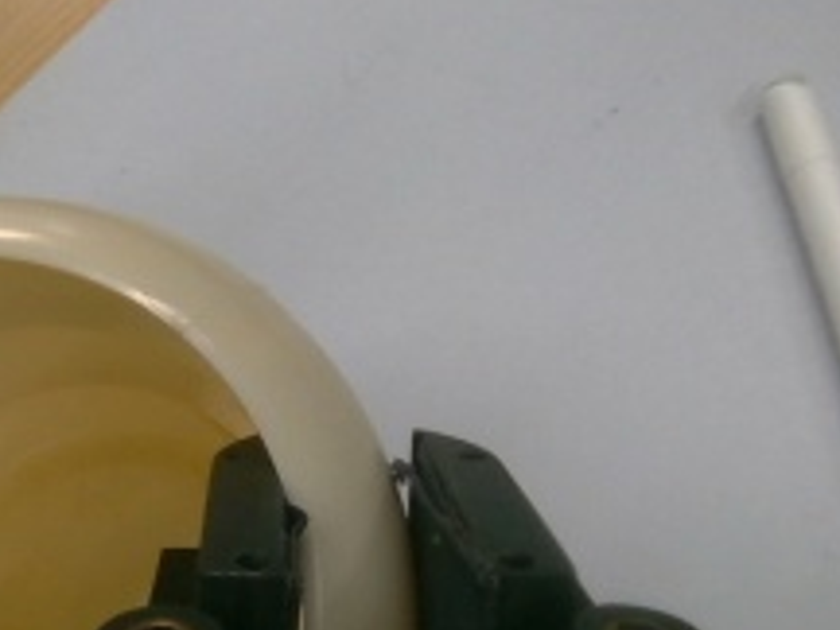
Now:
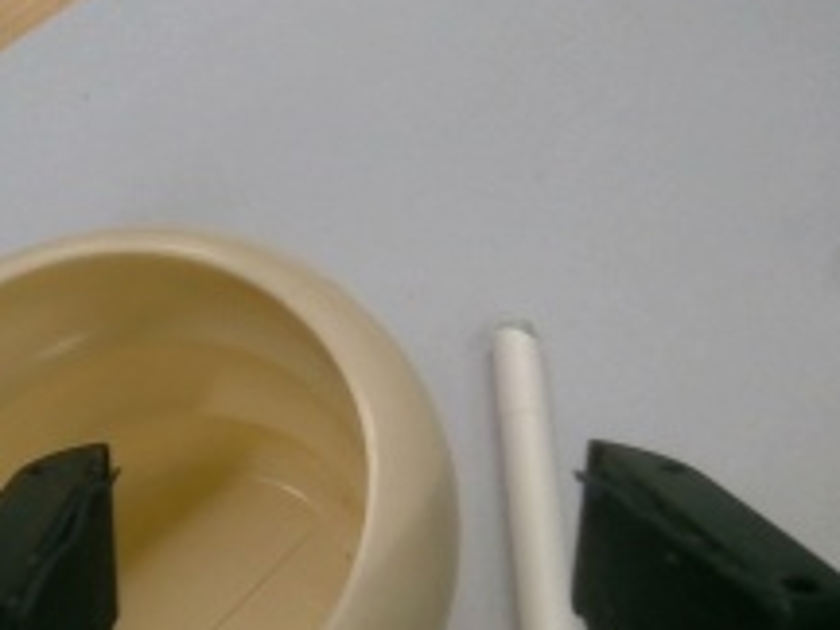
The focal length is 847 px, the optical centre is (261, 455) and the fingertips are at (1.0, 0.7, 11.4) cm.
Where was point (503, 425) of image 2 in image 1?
[789, 183]
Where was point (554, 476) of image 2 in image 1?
out of view
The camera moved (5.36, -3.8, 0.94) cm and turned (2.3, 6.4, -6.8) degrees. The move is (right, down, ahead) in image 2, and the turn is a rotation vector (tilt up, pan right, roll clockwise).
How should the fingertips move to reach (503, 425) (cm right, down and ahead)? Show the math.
Same point in image 1: (789, 183)
Lens distortion: small
With the camera's turn undone = (789, 183) rotated by (-2.3, -6.4, 6.8) degrees = (685, 289)
Parallax in x = 685 − 503 = 182 px
Pixels from centre = 685 − 261 = 424 px
Depth = (focal length × move right − pixels from centre × move ahead) ÷ parallax = (847 × 5.36 − 424 × 0.94) ÷ 182 = (4539.92 − 398.56) ÷ 182 = 4141.36 ÷ 182 = 22.8 cm
Right of the camera = (x − centre x) × depth ÷ focal length = (503 − 261) × 22.8 ÷ 847 = 6.5 cm
Down from the camera = (y − centre y) × depth ÷ focal length = (425 − 455) × 22.8 ÷ 847 = -0.8 cm
From the fingertips = (right, down, depth) − fingertips = (6.5, -0.8, 22.8) − (1.0, 0.7, 11.4) = (5.5, -1.5, 11.4) cm
Is that point where the fingertips would close? no
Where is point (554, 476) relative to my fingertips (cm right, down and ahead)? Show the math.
Same point in image 1: out of view, so can't triangulate
Estimated depth ≈ 20.9 cm
Right of the camera = (x − centre x) × depth ÷ focal length = (554 − 261) × 20.9 ÷ 847 = 7.2 cm
Down from the camera = (y − centre y) × depth ÷ focal length = (476 − 455) × 20.9 ÷ 847 = 0.5 cm
From the fingertips = (right, down, depth) − fingertips = (7.2, 0.5, 20.9) − (1.0, 0.7, 11.4) = (6.2, -0.2, 9.5) cm
Is that point where the fingertips would close? no
